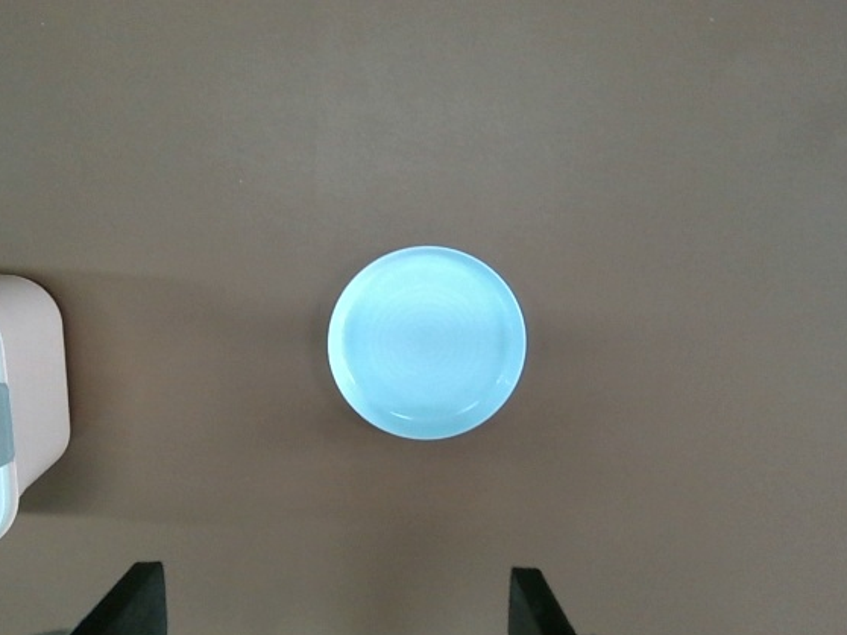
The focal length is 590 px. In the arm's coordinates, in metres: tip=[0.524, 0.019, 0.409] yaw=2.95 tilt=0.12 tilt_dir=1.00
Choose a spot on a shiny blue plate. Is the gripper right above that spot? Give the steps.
Shiny blue plate: pixel (427, 334)
Where the gripper would land: (385, 332)
Error right in the image ≈ 0.040 m
Error up in the image ≈ -0.002 m
Image right, in the arm's axes = (cos(yaw), sin(yaw)) = (cos(2.95), sin(2.95)) = (-0.982, 0.190)
Image up, in the arm's axes = (-sin(yaw), cos(yaw)) = (-0.190, -0.982)
Move = error right × image right + error up × image up = 0.040 × (-0.982, 0.190) + (-0.002) × (-0.190, -0.982) = (-0.039, 0.010) m
Target = tip + move = (0.524, 0.019) + (-0.039, 0.010) = (0.485, 0.029) m
Distance to move = √((-0.039)² + 0.010²) = 0.040 m
Lined up (within 0.02 m)? 0.040 ≥ 0.02, so no
